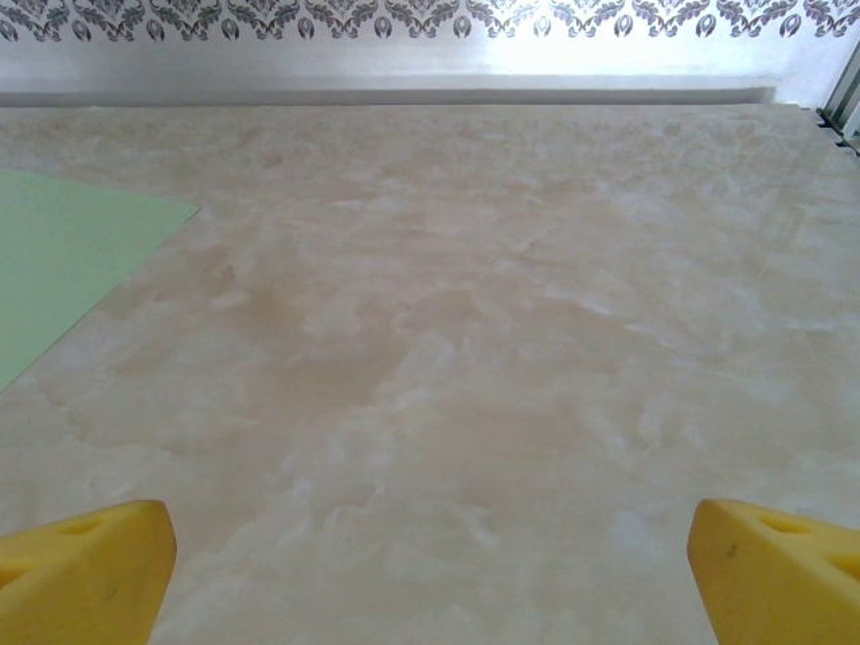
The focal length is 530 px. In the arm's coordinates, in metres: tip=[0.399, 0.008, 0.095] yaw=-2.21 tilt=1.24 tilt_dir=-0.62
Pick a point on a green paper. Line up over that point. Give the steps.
Green paper: pixel (73, 238)
Where the gripper would land: below the picture
Offset right in the picture ≈ -0.206 m
Offset up in the picture ≈ 0.205 m
Picture right, in the arm's axes = (cos(yaw), sin(yaw)) = (cos(-2.21), sin(-2.21)) = (-0.597, -0.803)
Picture up, in the arm's axes = (-sin(yaw), cos(yaw)) = (0.803, -0.597)
Move = offset right × picture right + offset up × picture up = -0.206 × (-0.597, -0.803) + 0.205 × (0.803, -0.597) = (0.288, 0.043) m
Target = tip + move = (0.399, 0.008) + (0.288, 0.043) = (0.687, 0.051) m
Distance to move = √(0.288² + 0.043²) = 0.291 m
Lined up before moving (within 0.02 m)? 0.291 ≥ 0.02, so no
